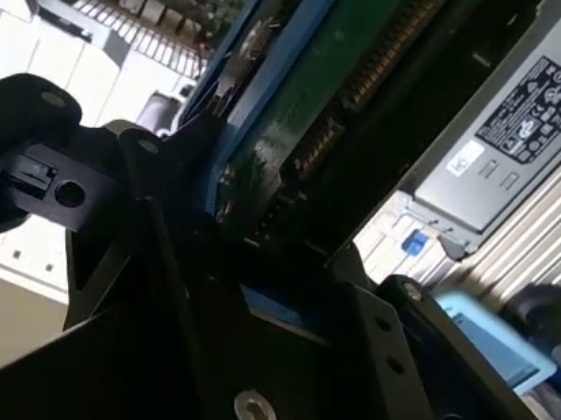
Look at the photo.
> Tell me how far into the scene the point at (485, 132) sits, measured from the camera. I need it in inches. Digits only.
15.0
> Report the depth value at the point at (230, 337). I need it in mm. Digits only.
77
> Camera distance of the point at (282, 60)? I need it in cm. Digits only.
12.3
